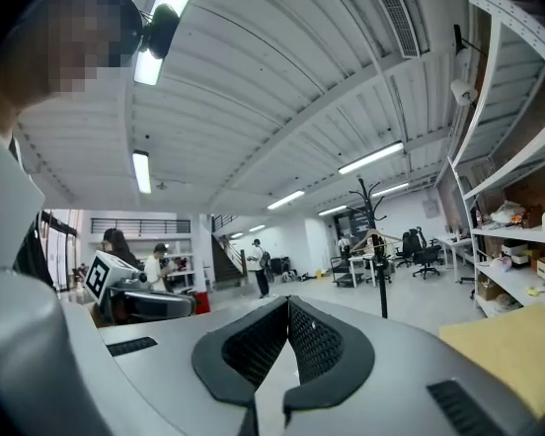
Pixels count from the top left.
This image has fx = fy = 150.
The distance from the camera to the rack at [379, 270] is 3 feet.
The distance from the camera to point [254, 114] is 6 feet.
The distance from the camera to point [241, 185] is 12 feet.
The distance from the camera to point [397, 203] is 15 feet.
